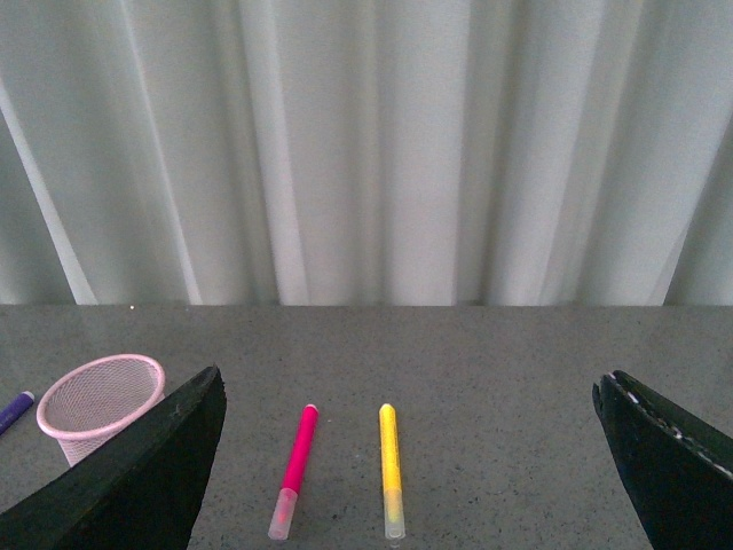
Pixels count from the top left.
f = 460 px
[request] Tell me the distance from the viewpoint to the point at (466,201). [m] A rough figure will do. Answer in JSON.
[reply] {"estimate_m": 0.59}
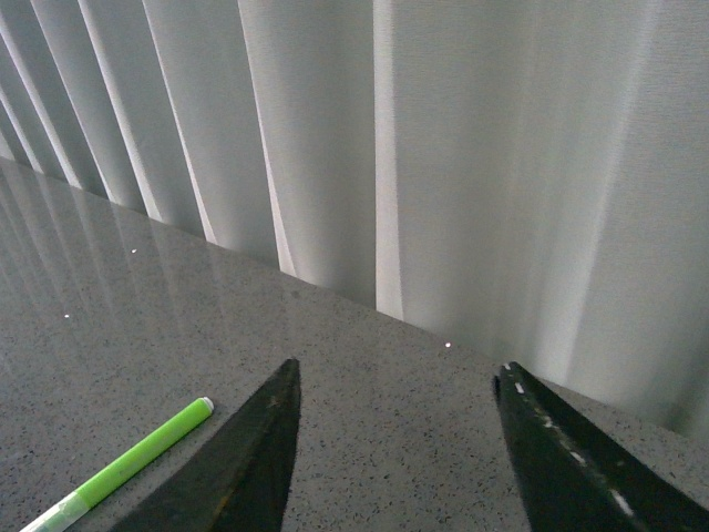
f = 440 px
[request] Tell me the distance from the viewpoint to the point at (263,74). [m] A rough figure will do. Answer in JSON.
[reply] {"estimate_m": 0.40}
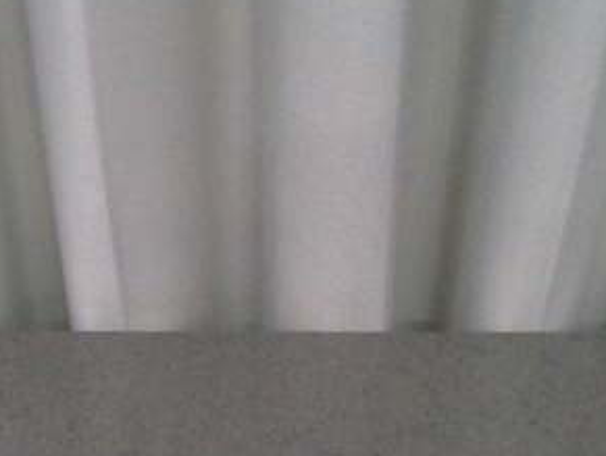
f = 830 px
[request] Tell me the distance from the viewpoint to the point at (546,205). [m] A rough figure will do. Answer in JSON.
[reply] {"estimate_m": 0.62}
